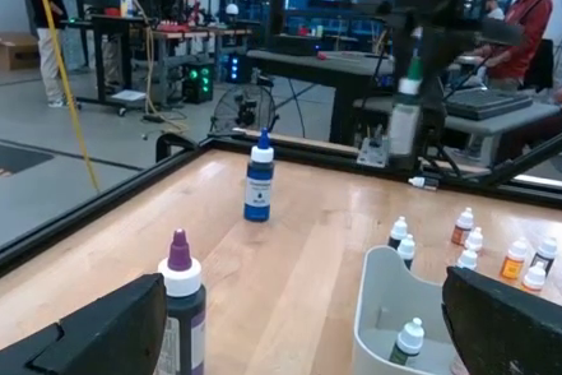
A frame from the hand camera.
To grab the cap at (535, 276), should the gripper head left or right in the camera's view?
Right

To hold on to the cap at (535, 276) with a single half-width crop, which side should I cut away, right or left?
Left

